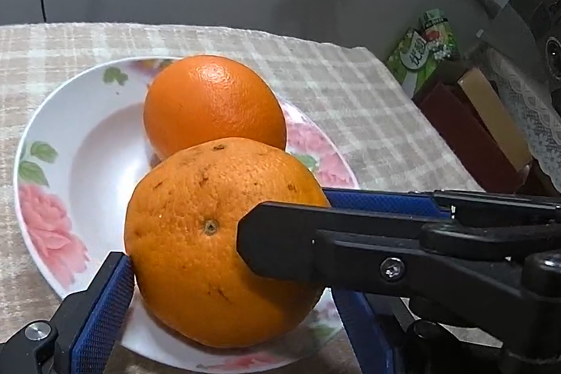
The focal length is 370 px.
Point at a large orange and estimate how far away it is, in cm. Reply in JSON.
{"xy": [185, 208], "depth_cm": 10.9}
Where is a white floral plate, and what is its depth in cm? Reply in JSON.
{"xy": [85, 151], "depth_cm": 17.0}
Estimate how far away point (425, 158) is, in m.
0.337
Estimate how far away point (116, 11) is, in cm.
45.8
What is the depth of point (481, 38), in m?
0.915
